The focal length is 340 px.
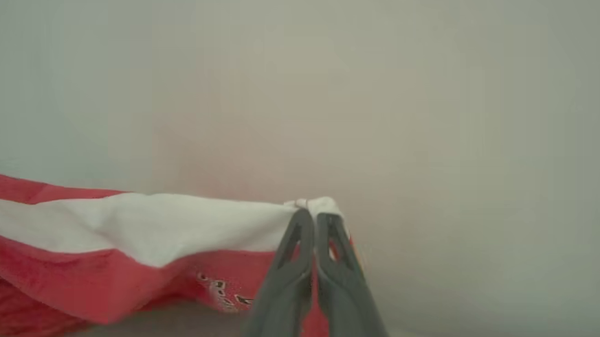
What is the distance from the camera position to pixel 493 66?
22.8cm

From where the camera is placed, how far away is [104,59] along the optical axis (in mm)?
356

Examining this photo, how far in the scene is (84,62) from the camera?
368 mm

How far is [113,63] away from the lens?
35.4cm

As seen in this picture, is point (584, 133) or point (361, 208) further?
point (361, 208)

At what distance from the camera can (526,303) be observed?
0.944ft

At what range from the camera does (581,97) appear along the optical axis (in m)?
0.213

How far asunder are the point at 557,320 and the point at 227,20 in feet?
1.323

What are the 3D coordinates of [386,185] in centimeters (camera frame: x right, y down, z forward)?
(7.8, 1.5, 29.6)

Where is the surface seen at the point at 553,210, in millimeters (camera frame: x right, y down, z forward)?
(203, 32, 247)

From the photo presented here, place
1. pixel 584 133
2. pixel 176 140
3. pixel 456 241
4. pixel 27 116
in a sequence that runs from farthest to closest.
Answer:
pixel 27 116 → pixel 176 140 → pixel 456 241 → pixel 584 133

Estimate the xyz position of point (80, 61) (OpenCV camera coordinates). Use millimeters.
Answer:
(-222, -108, 368)

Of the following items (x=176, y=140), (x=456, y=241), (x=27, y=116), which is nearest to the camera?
(x=456, y=241)

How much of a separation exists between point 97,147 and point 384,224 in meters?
0.346

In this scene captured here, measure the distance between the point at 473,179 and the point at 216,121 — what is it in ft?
0.781

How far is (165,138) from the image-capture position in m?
0.371

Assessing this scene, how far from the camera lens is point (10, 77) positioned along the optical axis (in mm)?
421

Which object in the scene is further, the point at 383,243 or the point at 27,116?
the point at 27,116

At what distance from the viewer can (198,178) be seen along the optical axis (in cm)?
38.0

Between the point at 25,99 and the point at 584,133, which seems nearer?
the point at 584,133

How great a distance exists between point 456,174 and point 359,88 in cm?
10.6

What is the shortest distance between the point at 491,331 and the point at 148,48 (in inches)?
17.26

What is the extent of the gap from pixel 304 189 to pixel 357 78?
118 mm
